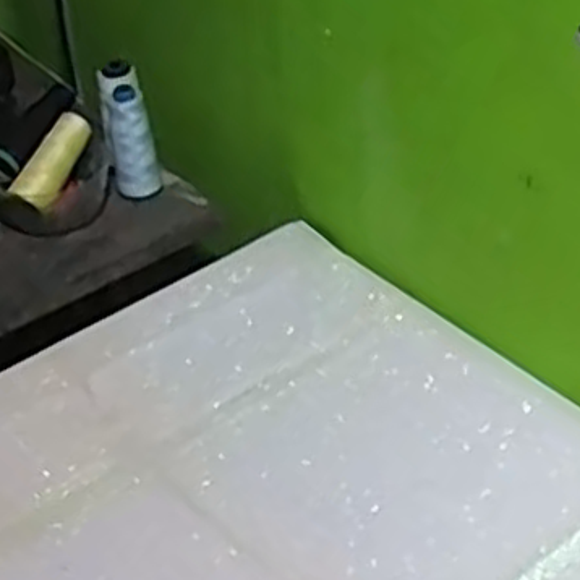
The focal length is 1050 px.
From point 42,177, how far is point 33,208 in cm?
3.2

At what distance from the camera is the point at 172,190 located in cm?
113.6

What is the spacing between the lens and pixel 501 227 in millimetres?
821

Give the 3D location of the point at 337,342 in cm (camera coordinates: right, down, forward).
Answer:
(4.1, 4.6, 90.5)

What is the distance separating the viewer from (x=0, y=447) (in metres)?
0.827

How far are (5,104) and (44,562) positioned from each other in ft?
2.011

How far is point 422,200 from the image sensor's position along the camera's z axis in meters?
0.895

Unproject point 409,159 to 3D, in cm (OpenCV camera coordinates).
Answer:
(9.8, -10.6, 87.6)

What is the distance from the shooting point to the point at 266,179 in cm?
106.6

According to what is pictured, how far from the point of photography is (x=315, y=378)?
87.0cm

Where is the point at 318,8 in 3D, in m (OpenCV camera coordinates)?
(0.023, -0.233, 0.899)

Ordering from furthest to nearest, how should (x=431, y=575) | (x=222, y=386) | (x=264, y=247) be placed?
(x=264, y=247) → (x=222, y=386) → (x=431, y=575)

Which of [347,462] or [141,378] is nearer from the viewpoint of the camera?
[347,462]

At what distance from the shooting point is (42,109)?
107.9cm

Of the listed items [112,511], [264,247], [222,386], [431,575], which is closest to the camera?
[431,575]

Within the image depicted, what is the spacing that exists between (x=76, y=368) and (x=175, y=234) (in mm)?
226

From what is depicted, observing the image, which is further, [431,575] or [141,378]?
[141,378]

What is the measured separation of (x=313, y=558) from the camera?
2.354 feet

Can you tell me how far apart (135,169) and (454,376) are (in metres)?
0.423

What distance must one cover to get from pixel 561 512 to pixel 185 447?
0.951 ft

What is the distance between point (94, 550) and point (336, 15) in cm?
46.5

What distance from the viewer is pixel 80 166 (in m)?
1.081
